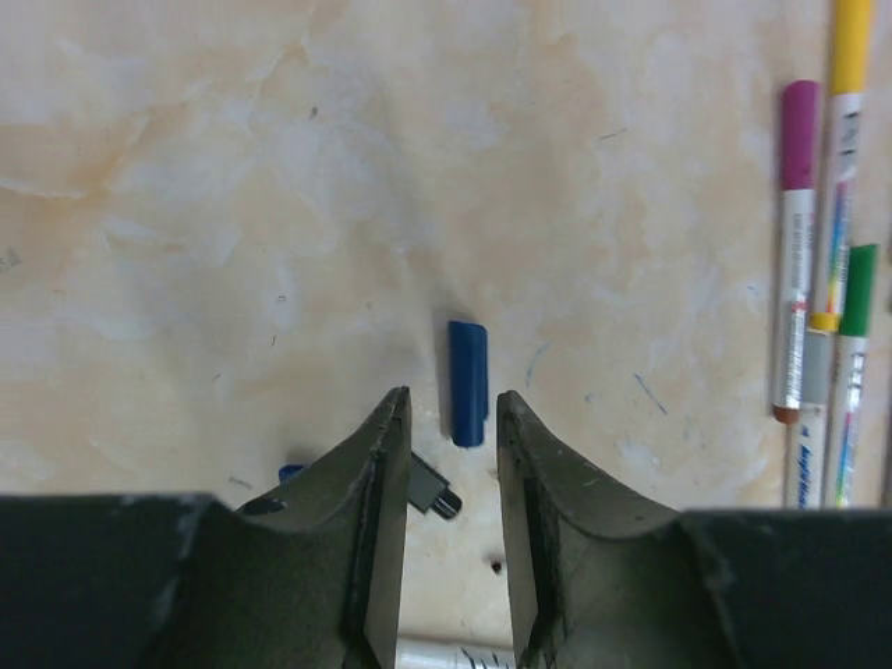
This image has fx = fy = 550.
| object length the blue pen cap seen at (x=468, y=358) | 0.041 m |
| the blue pen cap seen at (x=468, y=358) measured width | 0.012 m |
| closer to camera (the blue pen cap seen at (x=468, y=358) vs the magenta cap seen at (x=800, y=96)) | The blue pen cap |
